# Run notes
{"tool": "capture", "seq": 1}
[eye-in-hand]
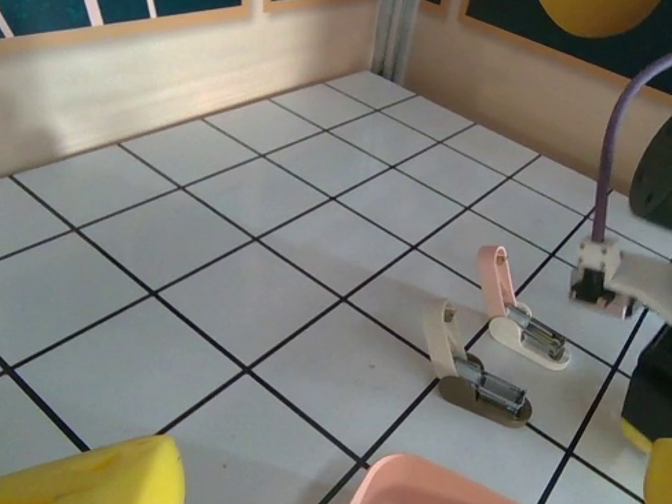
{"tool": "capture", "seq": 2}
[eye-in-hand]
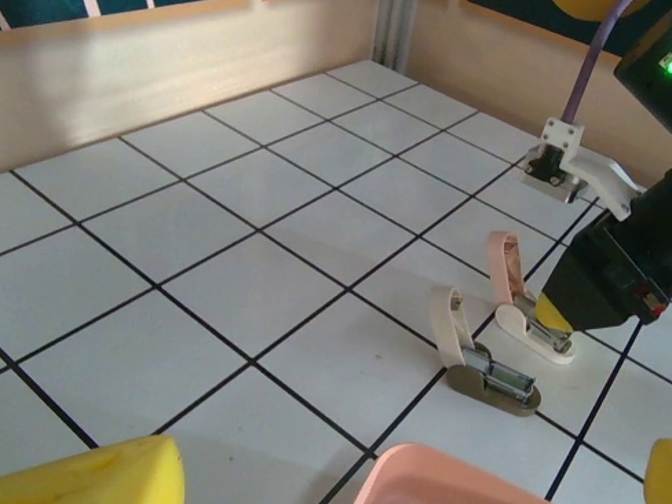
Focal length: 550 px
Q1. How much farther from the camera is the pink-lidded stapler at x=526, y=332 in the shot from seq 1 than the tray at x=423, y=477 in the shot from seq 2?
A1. 0.120 meters

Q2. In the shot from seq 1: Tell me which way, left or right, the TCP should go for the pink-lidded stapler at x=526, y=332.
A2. right

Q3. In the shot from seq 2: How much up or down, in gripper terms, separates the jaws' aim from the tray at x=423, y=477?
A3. down 0.165 meters

